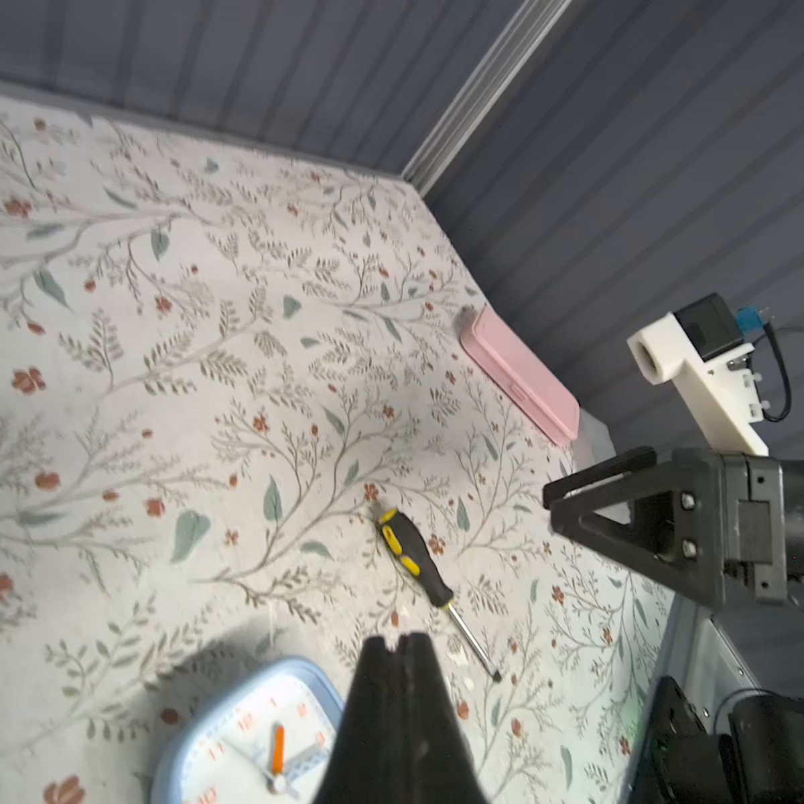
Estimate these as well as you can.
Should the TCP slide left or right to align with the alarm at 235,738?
Left.

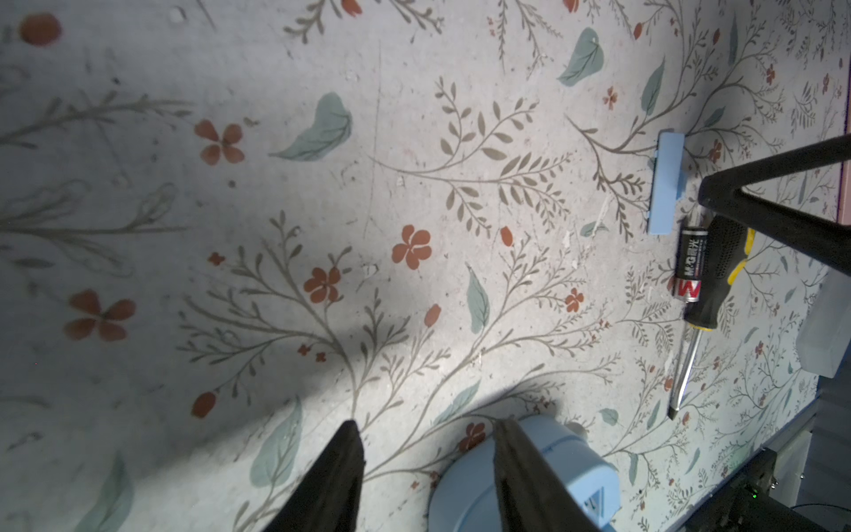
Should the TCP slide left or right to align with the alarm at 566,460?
Right.

